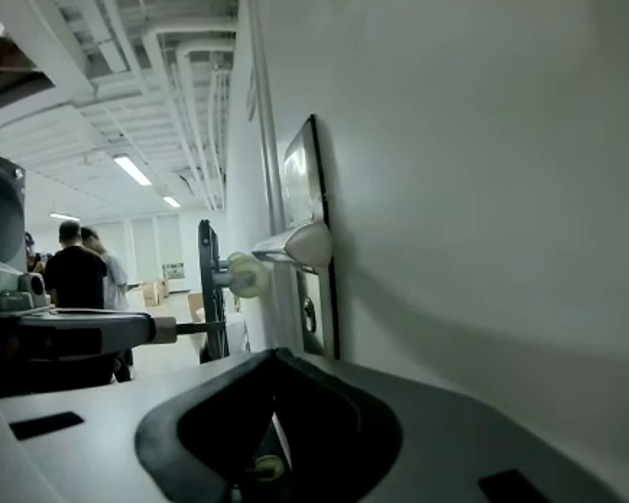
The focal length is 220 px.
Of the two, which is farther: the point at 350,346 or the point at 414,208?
the point at 350,346

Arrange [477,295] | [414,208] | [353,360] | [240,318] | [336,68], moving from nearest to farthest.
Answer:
[477,295]
[414,208]
[336,68]
[353,360]
[240,318]

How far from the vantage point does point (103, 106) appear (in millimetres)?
1062

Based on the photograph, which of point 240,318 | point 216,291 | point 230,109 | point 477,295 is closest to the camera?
point 477,295

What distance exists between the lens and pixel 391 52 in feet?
0.326

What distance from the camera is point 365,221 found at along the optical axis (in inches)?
6.10

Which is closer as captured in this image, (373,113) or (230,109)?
(373,113)

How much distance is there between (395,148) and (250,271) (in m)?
0.527

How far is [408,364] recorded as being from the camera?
0.419ft

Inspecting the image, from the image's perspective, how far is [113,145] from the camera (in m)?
1.851

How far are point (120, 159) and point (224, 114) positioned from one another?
151.2cm

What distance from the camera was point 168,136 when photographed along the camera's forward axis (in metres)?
2.114

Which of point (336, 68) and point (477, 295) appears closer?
point (477, 295)

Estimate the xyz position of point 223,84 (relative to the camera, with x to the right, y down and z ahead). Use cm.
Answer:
(-63.6, -125.5, 128.2)

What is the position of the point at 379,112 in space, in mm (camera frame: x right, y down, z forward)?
(43, -86, 122)

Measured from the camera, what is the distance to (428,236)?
10.9 centimetres

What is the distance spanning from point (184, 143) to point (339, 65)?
251.8 cm

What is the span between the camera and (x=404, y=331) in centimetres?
13.0

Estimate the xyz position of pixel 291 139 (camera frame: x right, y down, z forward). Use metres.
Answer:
(-0.026, -0.143, 0.257)

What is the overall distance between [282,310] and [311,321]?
0.197 m

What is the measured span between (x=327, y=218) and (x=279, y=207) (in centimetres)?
17.5

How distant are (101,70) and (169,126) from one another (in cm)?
117.0

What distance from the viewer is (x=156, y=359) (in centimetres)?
203.0
